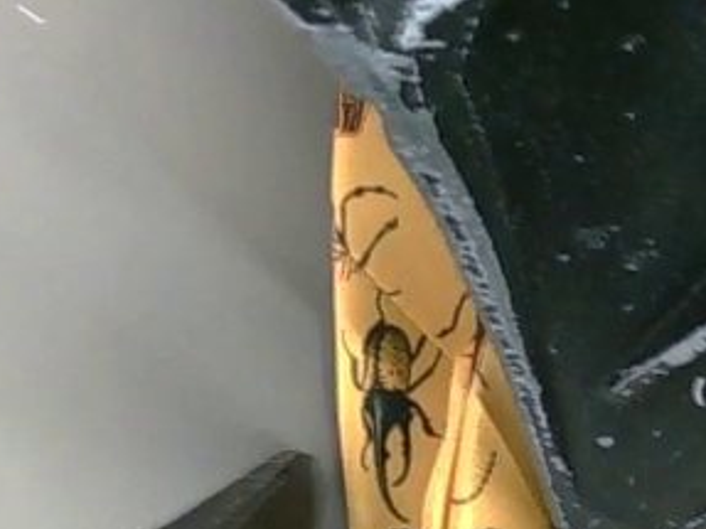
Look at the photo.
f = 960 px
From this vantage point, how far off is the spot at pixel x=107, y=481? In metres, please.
about 0.162 metres
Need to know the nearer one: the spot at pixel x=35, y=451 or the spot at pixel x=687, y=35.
the spot at pixel x=687, y=35
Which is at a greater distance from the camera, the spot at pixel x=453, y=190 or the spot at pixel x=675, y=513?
the spot at pixel x=675, y=513
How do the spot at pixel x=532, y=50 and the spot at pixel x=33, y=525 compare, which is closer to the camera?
the spot at pixel x=532, y=50
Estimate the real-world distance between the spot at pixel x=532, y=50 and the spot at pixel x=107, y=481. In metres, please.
about 0.116 metres
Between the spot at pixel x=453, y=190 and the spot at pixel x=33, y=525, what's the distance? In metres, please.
about 0.115 metres
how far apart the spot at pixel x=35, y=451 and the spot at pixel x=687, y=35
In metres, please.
about 0.129 metres
